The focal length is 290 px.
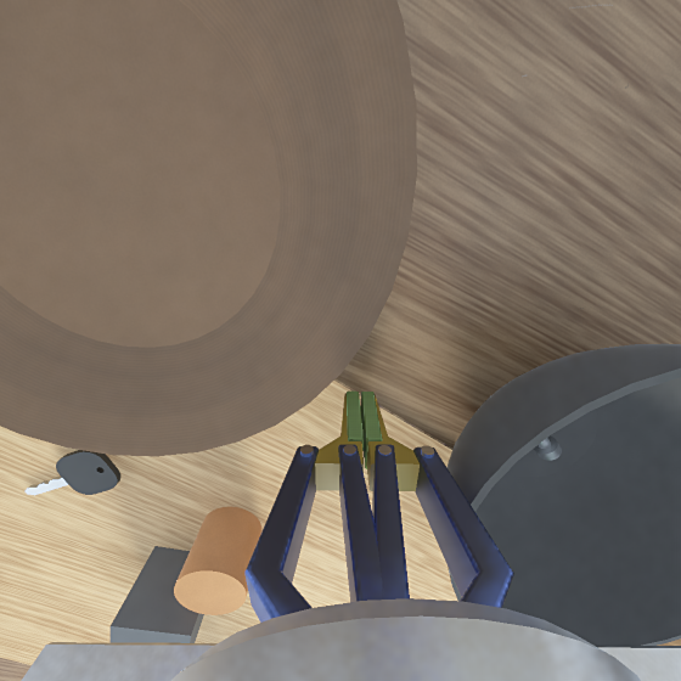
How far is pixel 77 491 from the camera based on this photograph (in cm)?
16.5

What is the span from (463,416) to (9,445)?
0.24m

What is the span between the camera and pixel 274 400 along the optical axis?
5.00 inches

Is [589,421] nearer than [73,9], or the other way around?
[73,9]

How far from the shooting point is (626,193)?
0.392 feet

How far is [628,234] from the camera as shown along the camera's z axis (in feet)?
0.41

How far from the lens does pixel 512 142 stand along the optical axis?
0.368 ft

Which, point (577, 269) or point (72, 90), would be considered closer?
point (72, 90)

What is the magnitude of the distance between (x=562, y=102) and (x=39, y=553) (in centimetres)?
35.9

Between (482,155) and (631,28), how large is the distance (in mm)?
60

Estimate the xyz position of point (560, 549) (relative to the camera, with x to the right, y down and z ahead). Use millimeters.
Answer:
(118, 112, 156)

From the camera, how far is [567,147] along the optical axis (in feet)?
0.37

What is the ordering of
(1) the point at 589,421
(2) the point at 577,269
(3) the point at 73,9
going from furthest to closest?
(1) the point at 589,421 > (2) the point at 577,269 > (3) the point at 73,9

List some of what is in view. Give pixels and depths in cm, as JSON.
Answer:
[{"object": "bowl", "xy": [590, 500], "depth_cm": 16.0}, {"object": "cylinder", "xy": [219, 562], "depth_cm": 14.4}, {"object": "plate", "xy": [193, 212], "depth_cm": 11.2}, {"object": "key", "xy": [82, 474], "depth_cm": 15.7}, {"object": "cube", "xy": [157, 604], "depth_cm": 15.8}]

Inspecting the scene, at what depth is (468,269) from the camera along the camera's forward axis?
129mm

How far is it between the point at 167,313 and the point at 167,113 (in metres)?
0.07

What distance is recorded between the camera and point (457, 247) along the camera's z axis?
12.5 centimetres

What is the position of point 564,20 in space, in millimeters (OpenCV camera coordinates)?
(77, -110, 100)
